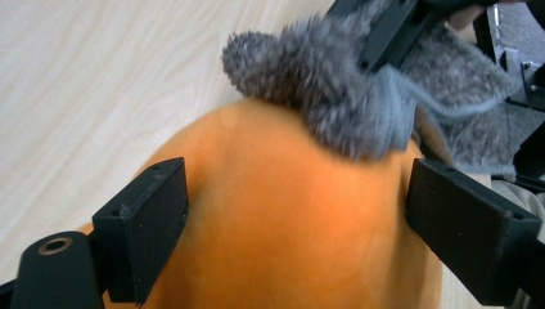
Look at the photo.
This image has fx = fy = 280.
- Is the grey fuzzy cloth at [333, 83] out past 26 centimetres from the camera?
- No
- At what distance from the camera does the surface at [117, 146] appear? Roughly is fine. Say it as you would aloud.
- Twenty centimetres
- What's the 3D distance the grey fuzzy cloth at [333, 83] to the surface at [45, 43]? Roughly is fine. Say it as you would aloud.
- Twenty-seven centimetres
